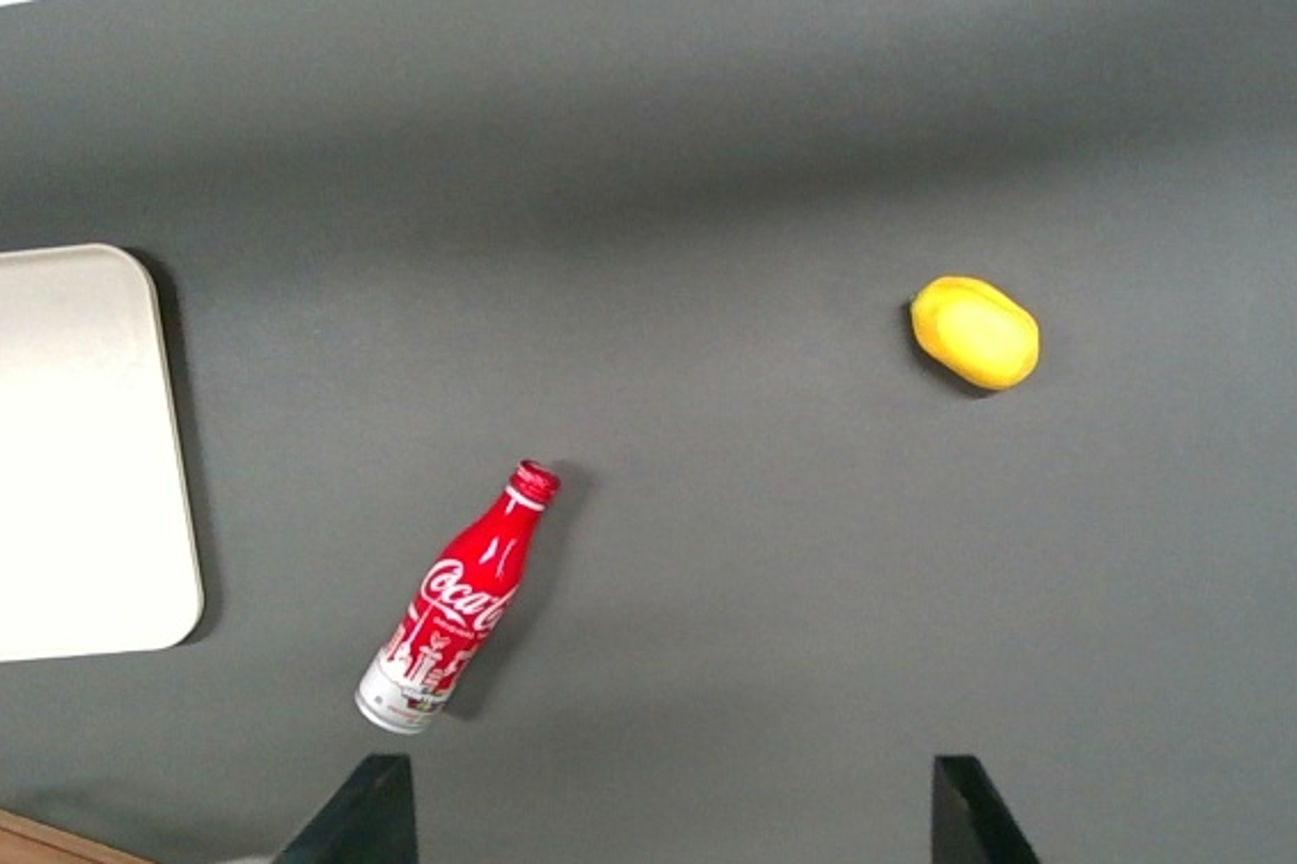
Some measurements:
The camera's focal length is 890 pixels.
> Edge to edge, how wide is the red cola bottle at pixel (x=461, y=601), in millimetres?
54 millimetres
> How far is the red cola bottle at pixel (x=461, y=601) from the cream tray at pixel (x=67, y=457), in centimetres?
29.5 centimetres
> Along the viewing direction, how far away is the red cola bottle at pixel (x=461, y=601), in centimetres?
54.4 centimetres
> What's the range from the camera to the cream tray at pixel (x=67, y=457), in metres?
0.586 metres
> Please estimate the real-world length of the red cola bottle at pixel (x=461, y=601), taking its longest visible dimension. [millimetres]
195 millimetres
